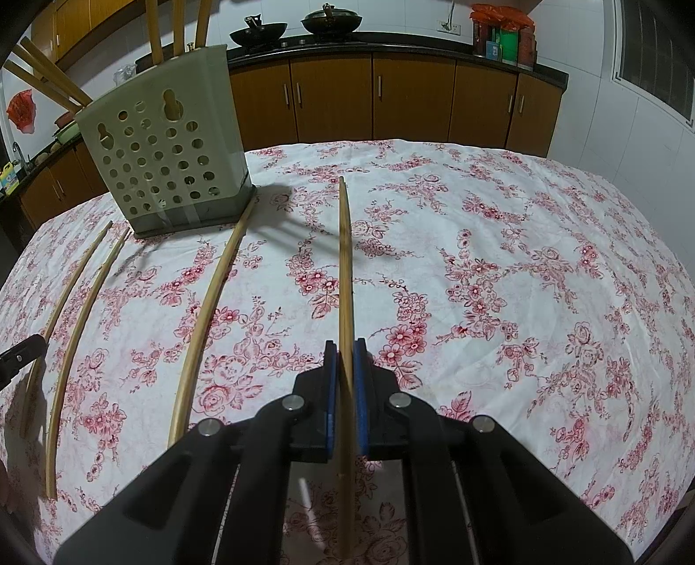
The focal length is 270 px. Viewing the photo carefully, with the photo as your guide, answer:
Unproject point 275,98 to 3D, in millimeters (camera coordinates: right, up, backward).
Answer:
(-336, 872, -1037)

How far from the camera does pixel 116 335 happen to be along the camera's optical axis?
135 mm

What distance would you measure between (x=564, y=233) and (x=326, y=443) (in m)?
0.27

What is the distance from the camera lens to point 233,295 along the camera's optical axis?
15.7 centimetres

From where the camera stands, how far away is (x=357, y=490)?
0.289ft

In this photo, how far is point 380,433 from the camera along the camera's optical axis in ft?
0.23

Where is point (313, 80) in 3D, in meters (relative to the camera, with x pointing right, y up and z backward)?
(-0.152, 0.929, -0.990)

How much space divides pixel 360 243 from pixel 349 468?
0.455 ft

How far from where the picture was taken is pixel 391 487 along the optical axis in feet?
0.29

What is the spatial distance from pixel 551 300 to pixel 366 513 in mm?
168

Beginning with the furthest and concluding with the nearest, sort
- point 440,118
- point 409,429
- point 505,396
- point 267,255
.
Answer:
point 440,118, point 267,255, point 505,396, point 409,429

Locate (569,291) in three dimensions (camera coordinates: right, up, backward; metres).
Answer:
(0.163, -0.006, -0.149)

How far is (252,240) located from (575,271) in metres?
0.26

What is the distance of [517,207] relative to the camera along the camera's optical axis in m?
0.22

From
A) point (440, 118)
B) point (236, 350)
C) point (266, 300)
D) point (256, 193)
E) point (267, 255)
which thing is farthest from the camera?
point (440, 118)

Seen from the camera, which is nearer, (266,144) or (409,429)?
(409,429)

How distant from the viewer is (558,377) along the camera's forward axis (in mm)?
111

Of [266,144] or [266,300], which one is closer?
[266,300]

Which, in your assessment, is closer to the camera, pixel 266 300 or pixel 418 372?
pixel 418 372

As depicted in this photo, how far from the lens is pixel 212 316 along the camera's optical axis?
0.481 ft

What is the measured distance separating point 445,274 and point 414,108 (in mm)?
1311

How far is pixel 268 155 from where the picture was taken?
290 millimetres

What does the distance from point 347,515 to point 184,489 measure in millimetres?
72
